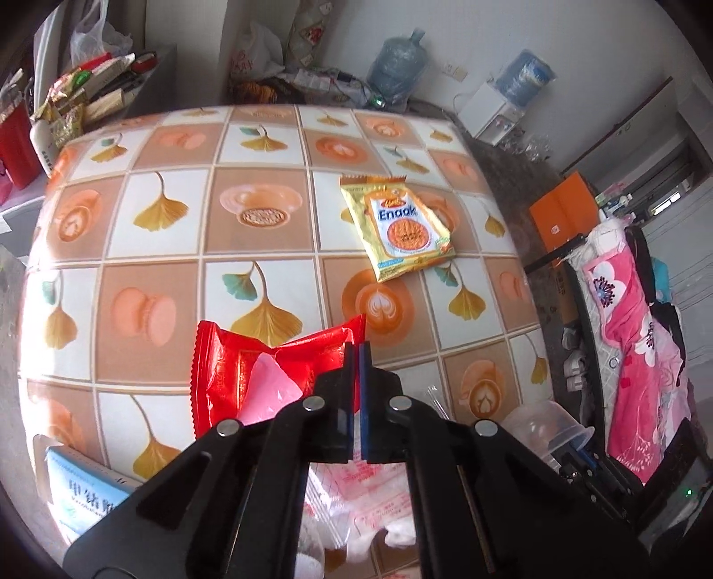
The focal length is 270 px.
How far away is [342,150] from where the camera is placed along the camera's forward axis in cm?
31.2

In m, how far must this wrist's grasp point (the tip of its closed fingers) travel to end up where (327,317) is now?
0.089

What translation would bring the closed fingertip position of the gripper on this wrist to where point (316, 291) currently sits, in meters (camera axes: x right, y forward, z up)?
(-0.034, 0.090, 0.028)

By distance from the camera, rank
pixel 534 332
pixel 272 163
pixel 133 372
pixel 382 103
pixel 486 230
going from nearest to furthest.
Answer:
pixel 133 372 < pixel 272 163 < pixel 534 332 < pixel 486 230 < pixel 382 103

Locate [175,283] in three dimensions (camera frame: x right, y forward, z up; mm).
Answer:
(-142, 179, 0)

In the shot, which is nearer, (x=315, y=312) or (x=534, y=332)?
(x=315, y=312)

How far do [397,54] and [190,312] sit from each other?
1.456m

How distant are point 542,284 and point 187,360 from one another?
149.4 cm

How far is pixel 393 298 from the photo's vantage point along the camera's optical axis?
0.244 metres

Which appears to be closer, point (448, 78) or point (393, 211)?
point (393, 211)

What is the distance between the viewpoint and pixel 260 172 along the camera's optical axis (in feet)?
0.798

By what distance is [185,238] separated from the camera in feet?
0.637

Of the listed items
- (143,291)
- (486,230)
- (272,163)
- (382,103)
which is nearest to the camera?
(143,291)

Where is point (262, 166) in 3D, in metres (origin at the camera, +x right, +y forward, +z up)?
(-0.097, 0.248, 0.118)

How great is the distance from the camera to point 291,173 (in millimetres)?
255

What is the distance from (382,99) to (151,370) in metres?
1.533

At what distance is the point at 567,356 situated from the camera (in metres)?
1.084

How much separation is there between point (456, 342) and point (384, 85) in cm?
145.6

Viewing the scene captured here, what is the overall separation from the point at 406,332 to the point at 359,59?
1.546 metres

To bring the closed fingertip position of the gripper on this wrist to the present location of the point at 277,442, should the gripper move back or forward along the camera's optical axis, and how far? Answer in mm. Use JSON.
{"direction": "back", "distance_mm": 70}

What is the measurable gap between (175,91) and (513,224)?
5.423 ft

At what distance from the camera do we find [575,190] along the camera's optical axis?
3.566ft

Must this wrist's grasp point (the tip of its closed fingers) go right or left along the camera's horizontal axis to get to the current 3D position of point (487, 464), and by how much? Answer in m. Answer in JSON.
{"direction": "right", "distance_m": 0.032}

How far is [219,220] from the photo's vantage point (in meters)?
0.211

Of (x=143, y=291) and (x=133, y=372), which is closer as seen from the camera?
(x=133, y=372)

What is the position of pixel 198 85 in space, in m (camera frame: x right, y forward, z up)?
(-0.553, 0.638, 0.686)

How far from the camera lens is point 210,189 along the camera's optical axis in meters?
0.218
